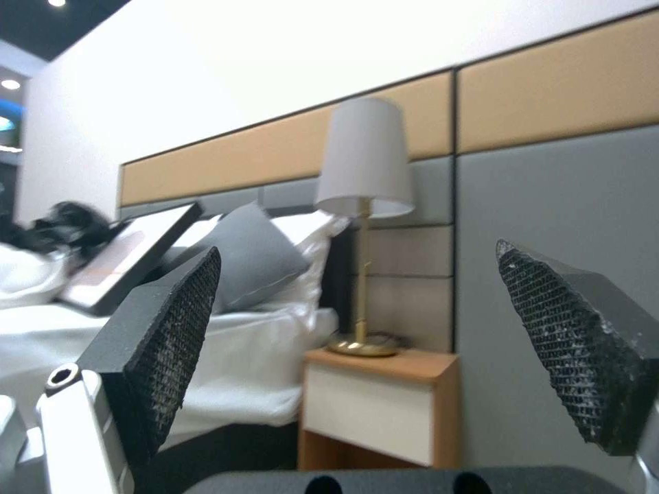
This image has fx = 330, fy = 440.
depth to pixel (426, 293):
106 centimeters
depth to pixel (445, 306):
103 centimeters
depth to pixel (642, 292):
78 centimeters
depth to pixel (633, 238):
79 centimeters
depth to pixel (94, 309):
67 centimeters
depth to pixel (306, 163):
124 centimeters
